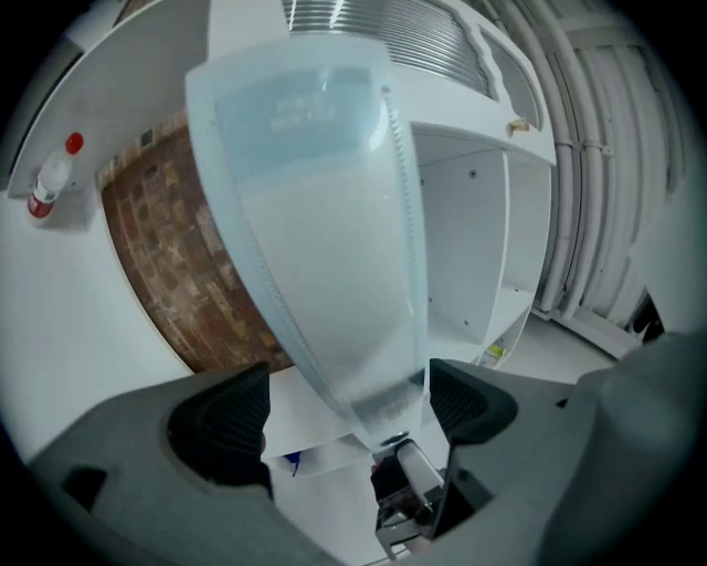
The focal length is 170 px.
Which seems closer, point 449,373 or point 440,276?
point 449,373

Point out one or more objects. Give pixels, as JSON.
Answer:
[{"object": "case", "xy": [322, 222]}]

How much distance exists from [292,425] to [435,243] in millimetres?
516

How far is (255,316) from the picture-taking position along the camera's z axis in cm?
43.1

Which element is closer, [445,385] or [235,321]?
[445,385]

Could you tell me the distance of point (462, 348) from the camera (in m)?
0.328

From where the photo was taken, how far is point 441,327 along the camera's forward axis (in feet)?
1.304

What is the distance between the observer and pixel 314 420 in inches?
11.12

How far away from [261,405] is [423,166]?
425 mm

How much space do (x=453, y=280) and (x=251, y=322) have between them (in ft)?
1.786

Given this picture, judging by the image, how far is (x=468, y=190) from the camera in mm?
230

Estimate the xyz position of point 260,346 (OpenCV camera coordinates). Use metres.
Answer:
(-0.296, 0.204, 0.468)

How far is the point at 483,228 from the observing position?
0.234 metres

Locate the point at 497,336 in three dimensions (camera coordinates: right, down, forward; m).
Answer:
(0.369, 0.140, 0.338)

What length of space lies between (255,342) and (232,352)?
0.096 m

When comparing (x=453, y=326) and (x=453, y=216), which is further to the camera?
(x=453, y=326)

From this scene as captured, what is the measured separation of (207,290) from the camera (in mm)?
360

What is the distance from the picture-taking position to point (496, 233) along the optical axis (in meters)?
0.215
